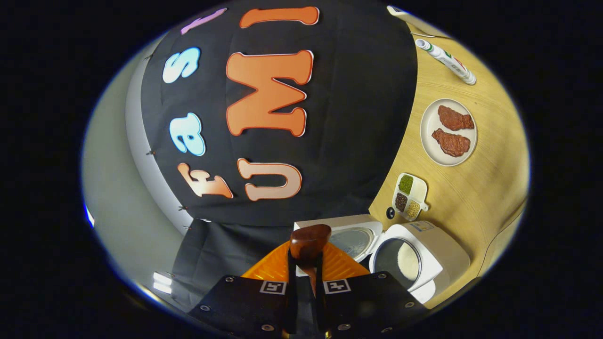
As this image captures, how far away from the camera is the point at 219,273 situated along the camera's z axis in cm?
68.8

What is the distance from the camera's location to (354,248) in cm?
32.7

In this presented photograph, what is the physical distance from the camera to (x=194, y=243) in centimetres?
88.7

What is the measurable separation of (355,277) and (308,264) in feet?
0.160

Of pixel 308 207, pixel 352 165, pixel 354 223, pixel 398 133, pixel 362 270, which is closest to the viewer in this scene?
pixel 362 270

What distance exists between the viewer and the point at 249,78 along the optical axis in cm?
38.7

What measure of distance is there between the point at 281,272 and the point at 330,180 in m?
0.656

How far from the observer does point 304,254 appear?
99 mm

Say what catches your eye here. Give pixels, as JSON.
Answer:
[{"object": "rice cooker", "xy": [424, 259]}, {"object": "desk", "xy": [490, 183]}]

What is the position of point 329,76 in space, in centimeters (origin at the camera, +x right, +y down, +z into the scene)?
(8.6, -35.7, 38.9)

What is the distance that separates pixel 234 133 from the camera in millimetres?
526

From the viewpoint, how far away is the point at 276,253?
0.352 ft

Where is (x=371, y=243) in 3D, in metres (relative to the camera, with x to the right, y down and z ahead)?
(0.181, 0.211, 0.324)

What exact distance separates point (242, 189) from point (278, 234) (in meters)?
0.542

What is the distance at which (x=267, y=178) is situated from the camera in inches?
28.55

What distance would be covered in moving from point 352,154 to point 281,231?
85.1 cm

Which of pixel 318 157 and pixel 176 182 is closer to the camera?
pixel 318 157

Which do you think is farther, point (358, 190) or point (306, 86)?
point (358, 190)
